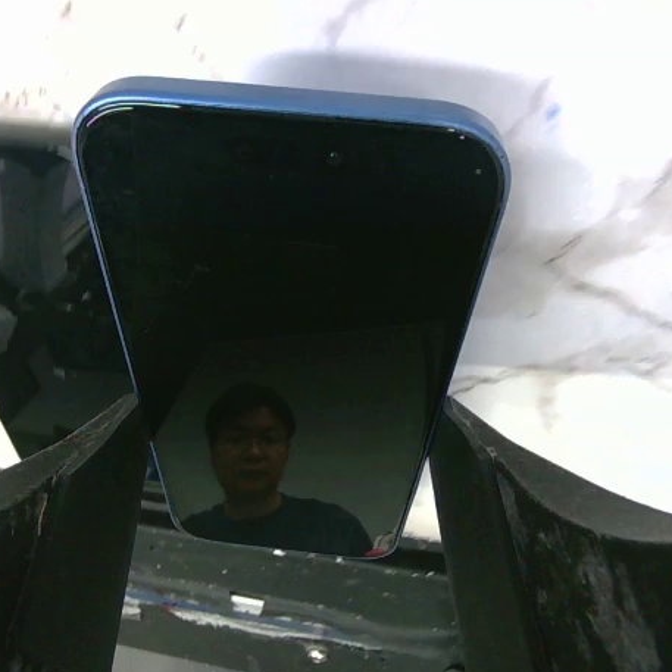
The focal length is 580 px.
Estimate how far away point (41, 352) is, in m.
0.19
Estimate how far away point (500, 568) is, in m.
0.09
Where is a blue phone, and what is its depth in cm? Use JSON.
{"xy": [293, 240], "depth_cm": 10.3}
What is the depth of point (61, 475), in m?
0.09
